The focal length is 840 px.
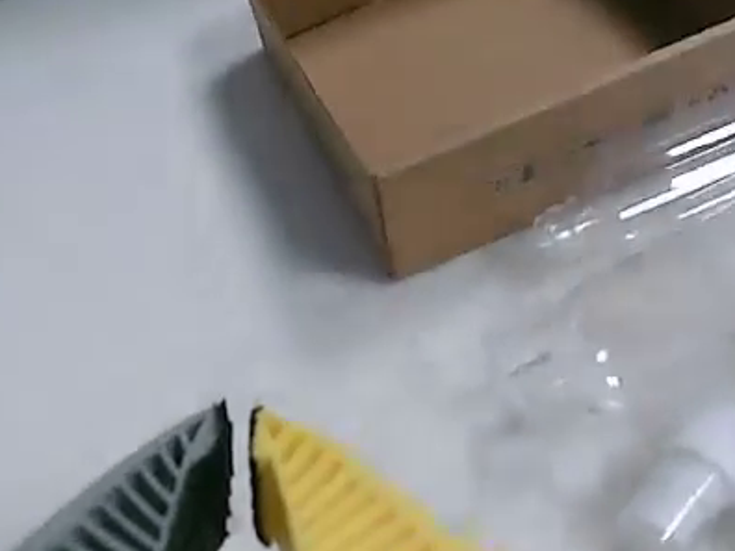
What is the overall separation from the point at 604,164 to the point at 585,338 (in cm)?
6.4

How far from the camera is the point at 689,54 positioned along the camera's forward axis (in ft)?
0.873

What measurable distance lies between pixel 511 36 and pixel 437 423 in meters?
0.176

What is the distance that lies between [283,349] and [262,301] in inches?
0.89

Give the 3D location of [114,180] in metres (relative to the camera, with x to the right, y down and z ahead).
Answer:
(-0.106, -0.040, 0.344)

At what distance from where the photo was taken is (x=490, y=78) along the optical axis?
1.114 ft

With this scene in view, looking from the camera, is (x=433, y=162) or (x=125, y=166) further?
(x=125, y=166)

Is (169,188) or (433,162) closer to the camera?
(433,162)

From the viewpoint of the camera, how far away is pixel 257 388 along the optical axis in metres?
0.274

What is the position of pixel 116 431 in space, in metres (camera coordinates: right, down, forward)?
(-0.083, 0.052, 0.271)

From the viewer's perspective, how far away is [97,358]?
0.952ft

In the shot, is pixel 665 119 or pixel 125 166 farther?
pixel 125 166

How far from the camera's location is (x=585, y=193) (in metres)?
0.300

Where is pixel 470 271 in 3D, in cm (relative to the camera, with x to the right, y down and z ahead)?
(3.5, -0.1, 29.0)

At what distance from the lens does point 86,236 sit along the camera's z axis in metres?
0.327

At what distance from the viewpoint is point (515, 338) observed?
271mm

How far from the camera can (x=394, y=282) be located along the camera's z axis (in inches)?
11.51

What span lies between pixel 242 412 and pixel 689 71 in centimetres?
17.7

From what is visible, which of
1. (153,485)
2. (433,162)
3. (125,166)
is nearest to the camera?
(153,485)

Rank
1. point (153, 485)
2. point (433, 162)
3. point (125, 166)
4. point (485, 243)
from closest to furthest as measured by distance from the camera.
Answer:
point (153, 485), point (433, 162), point (485, 243), point (125, 166)

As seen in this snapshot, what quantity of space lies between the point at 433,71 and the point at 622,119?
9.4cm

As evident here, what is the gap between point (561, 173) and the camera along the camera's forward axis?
0.939ft

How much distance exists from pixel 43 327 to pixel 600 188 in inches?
8.13
